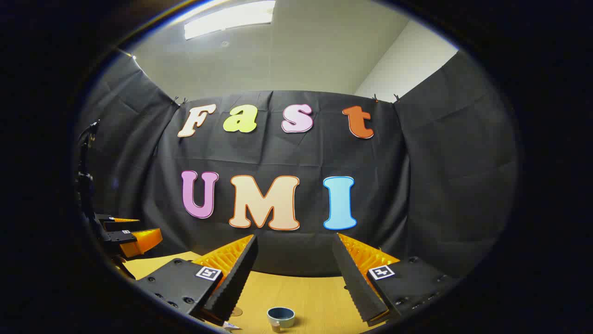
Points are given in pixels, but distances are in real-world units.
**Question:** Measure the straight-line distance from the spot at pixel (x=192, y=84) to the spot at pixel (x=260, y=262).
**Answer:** 327.1 centimeters

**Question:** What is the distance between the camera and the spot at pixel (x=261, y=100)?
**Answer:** 104.8 centimeters

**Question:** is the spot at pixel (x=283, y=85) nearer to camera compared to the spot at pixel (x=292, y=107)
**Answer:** no

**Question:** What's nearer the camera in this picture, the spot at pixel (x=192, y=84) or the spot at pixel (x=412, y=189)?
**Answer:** the spot at pixel (x=412, y=189)

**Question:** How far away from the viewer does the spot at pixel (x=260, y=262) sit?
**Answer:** 63.3 centimeters

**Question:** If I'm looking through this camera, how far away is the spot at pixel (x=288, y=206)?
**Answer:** 73.2 centimeters

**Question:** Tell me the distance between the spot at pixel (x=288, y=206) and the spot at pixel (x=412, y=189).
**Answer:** 76.2 centimeters

